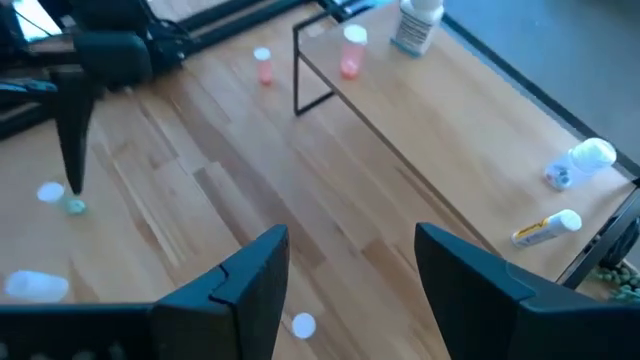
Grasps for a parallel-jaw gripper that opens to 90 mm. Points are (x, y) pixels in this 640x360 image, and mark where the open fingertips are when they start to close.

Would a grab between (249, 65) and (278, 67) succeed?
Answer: Yes

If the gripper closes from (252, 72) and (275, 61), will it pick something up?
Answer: Yes

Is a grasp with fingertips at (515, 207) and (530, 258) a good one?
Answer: No

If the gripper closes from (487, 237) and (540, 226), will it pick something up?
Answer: No

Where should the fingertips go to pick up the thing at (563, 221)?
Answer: [[539, 212], [557, 247]]

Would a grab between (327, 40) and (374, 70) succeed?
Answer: Yes

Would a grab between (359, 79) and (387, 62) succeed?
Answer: No

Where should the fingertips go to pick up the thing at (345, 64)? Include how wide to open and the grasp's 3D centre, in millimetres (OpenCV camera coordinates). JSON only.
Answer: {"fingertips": [[333, 49], [371, 56]], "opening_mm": 49, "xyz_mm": [32, -160, 405]}

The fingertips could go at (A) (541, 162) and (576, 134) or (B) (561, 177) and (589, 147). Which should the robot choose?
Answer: B

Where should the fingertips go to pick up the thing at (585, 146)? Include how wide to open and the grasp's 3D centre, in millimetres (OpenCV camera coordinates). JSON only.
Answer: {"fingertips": [[576, 191], [581, 139]], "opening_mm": 72, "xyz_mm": [269, -18, 341]}

